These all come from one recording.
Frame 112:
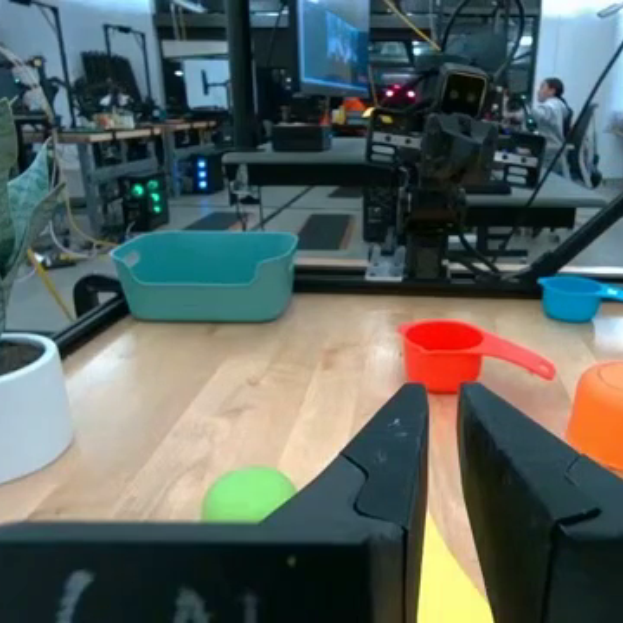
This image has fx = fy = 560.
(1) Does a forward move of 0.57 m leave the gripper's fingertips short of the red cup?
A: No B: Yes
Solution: A
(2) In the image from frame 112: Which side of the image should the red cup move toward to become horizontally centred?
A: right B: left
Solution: B
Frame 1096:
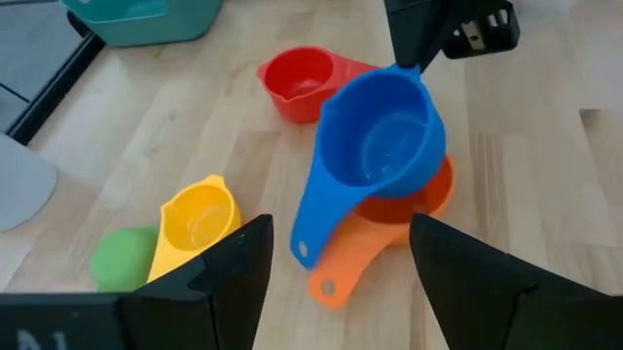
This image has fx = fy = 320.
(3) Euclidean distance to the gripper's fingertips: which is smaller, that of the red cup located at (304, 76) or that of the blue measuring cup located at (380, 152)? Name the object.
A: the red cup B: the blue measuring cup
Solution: B
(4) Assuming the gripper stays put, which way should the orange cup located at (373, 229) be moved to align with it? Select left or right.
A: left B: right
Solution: A
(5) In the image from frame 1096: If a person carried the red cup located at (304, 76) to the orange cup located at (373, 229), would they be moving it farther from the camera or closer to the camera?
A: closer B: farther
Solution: A
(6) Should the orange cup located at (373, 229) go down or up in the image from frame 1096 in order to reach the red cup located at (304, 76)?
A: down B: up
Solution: B
